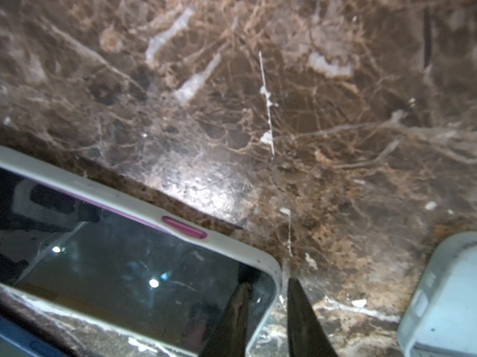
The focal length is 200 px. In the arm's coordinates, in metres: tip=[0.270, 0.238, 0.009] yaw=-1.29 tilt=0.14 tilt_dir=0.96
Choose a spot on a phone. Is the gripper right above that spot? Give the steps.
Phone: at (90, 249)
Where the gripper would land: (266, 286)
Offset right in the picture ≈ -0.086 m
Offset up in the picture ≈ 0.015 m
Picture right, in the arm's axes = (cos(yaw), sin(yaw)) = (cos(-1.29), sin(-1.29)) = (0.277, -0.961)
Picture up, in the arm's axes = (-sin(yaw), cos(yaw)) = (0.961, 0.277)
Move = offset right × picture right + offset up × picture up = -0.086 × (0.277, -0.961) + 0.015 × (0.961, 0.277) = (-0.009, 0.087) m
Target = tip + move = (0.270, 0.238) + (-0.009, 0.087) = (0.261, 0.325) m
Distance to move = √((-0.009)² + 0.087²) = 0.087 m
Lined up (within 0.02 m)? 0.087 ≥ 0.02, so no
